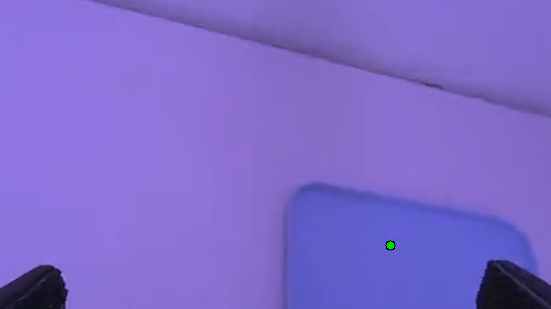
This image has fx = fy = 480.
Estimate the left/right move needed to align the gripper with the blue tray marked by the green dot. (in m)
0.113 m right
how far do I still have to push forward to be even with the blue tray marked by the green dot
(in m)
0.289 m
